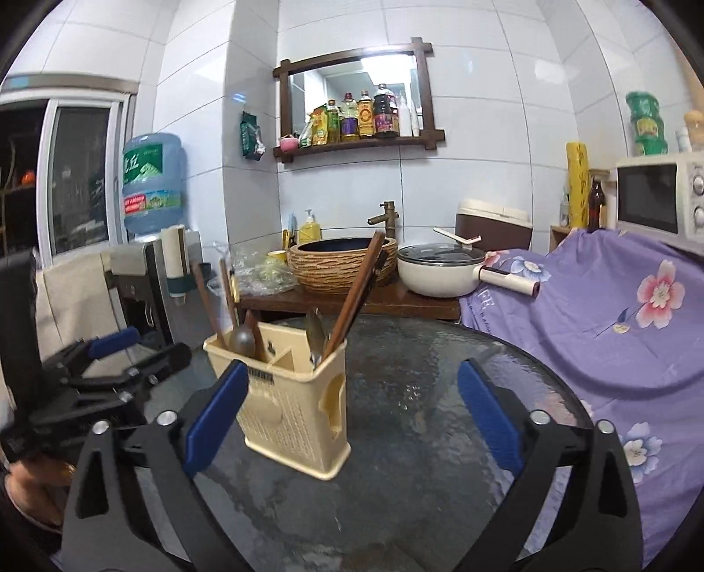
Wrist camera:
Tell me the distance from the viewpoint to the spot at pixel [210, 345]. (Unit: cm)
Approximately 26.1 cm.
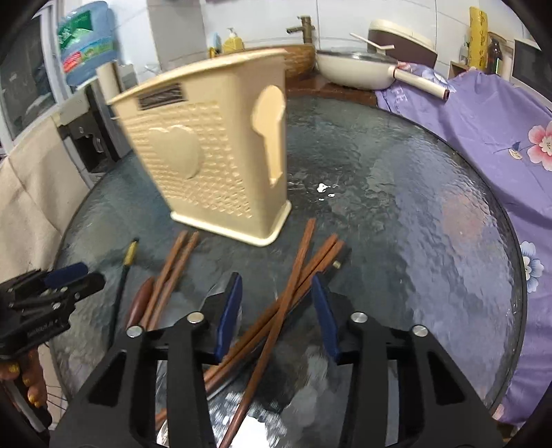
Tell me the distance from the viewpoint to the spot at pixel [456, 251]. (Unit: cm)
Approximately 16.6 cm.
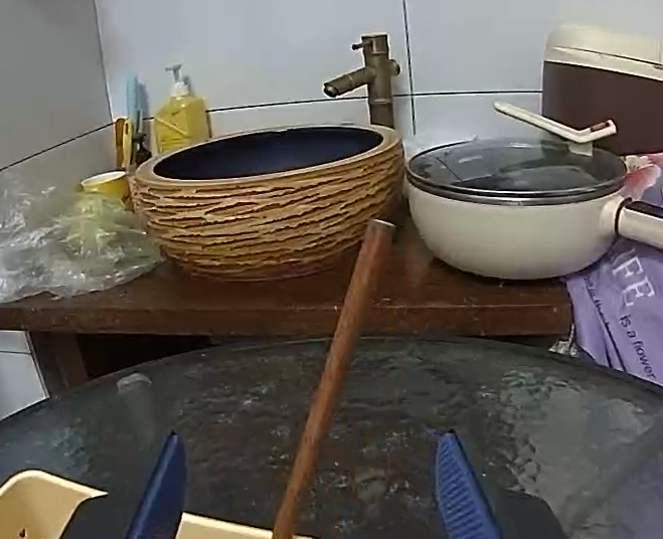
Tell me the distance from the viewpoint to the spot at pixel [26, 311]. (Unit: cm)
Approximately 81.0 cm.
